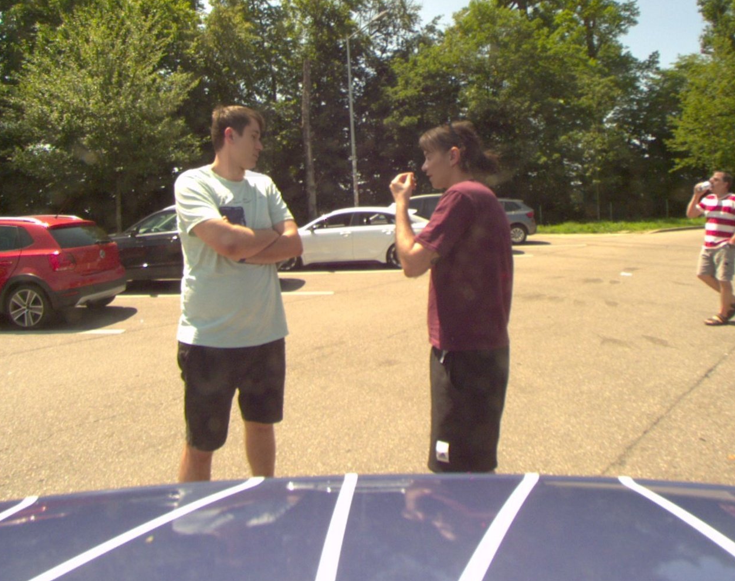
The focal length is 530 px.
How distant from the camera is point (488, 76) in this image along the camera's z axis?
27766 millimetres

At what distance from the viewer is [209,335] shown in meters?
2.09

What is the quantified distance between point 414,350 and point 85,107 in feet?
50.3

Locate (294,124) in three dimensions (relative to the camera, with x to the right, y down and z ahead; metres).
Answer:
(-3.81, -8.65, 26.86)

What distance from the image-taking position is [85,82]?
48.5ft

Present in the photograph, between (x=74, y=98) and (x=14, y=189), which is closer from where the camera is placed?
(x=74, y=98)

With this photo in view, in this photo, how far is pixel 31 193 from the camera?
19706mm

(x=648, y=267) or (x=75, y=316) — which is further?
(x=648, y=267)

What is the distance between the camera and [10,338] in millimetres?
7184

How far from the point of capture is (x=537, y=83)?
92.4ft

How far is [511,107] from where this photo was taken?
26580mm

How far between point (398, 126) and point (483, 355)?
24.7m

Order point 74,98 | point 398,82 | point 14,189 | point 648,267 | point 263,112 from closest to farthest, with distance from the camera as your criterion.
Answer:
point 648,267
point 74,98
point 14,189
point 263,112
point 398,82

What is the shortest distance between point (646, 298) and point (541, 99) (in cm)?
2028

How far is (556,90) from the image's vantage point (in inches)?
1047

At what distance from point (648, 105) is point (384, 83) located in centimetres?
1880

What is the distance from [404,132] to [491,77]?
9316mm

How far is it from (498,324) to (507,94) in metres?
27.0

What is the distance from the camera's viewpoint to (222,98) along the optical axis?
24667mm

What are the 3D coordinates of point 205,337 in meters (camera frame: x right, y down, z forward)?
(-0.63, 0.17, 2.09)

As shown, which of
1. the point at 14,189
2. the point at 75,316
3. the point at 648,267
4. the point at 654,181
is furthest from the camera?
the point at 654,181

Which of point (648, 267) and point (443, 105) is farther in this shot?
point (443, 105)

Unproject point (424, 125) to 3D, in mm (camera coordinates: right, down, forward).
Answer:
(2855, -8265, 25865)
